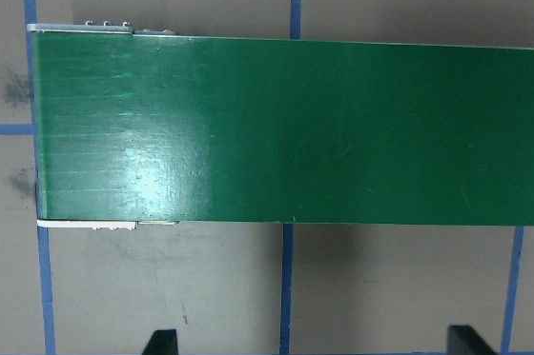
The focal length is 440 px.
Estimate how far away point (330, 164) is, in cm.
37.1
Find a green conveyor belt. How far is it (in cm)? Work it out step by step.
Pixel: (160, 128)
Edge pixels: (303, 221), (305, 41)
Span in pixels = sqrt((305 - 303)^2 + (221 - 41)^2) = 180 px
Physical span ≈ 14.9 cm
Depth = focal length * physical span / span in pixels = 440 * 14.9 / 180 = 36.4 cm
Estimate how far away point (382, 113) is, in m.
0.368
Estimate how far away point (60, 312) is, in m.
0.447
